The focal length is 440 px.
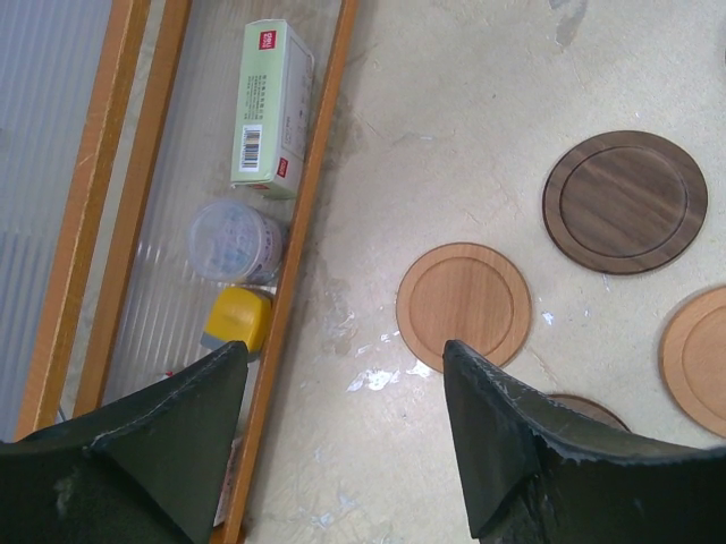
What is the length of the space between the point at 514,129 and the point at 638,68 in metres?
0.082

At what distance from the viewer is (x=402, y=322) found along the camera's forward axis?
1.018ft

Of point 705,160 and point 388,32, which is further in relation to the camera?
point 388,32

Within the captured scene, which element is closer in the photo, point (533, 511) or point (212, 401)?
point (533, 511)

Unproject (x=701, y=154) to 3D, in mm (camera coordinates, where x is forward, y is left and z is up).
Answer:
(261, -199, 73)

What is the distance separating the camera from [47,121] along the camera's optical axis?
0.232 metres

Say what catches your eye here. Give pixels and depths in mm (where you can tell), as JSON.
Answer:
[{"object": "clear jar", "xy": [233, 241]}, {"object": "wooden rack", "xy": [304, 215], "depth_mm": 319}, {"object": "green-white box", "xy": [270, 108], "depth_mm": 298}]

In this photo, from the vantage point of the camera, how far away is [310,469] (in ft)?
1.088

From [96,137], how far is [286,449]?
0.813 feet

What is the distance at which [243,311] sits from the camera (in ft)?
1.092

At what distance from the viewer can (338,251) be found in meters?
0.337

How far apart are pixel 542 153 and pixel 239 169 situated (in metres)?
0.205

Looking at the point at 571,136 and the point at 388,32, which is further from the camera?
the point at 388,32

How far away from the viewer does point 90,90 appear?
22.4 cm

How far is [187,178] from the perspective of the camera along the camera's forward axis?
390 millimetres

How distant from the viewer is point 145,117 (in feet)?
1.254

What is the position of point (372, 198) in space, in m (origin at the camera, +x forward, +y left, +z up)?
(0.331, -0.003, 0.058)

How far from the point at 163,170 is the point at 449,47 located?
0.267 metres
